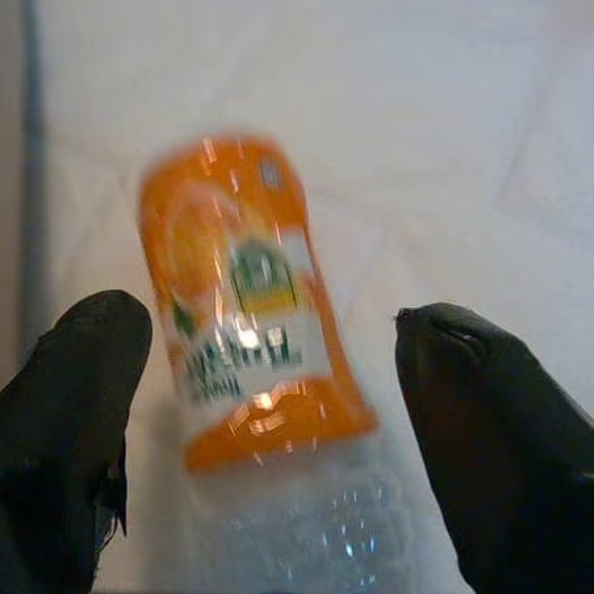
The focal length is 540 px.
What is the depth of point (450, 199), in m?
0.21
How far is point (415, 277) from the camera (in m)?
0.20
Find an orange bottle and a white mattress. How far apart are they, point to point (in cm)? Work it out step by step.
Orange bottle: pixel (264, 380), depth ≈ 14.0 cm
White mattress: pixel (443, 192), depth ≈ 21.1 cm
Gap in the image plane ≈ 9.6 cm
Depth gap = 21.1 − 14.0 = 7.1 cm
Distance = √(gap in the image plane² + depth gap²) = √(9.6² + 7.1²) = 11.9 cm
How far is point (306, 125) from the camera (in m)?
0.24
